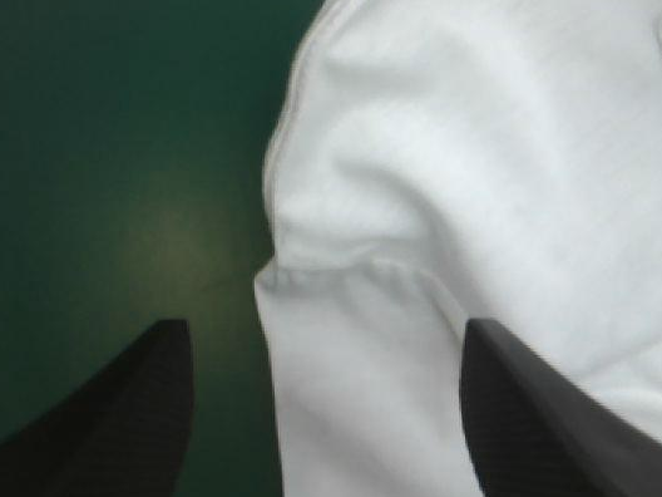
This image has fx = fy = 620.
Between the point at x=435, y=114 and the T-shirt seen at x=493, y=181, the distance is 2.3 centimetres.
Depth-wise, of the point at x=574, y=467 and the point at x=315, y=147, the nearer is the point at x=574, y=467.
From the viewpoint of this photo, the T-shirt seen at x=493, y=181 is 16.0 centimetres away.
The distance between the camera and the point at x=28, y=84 comes out to 17.3 centimetres.
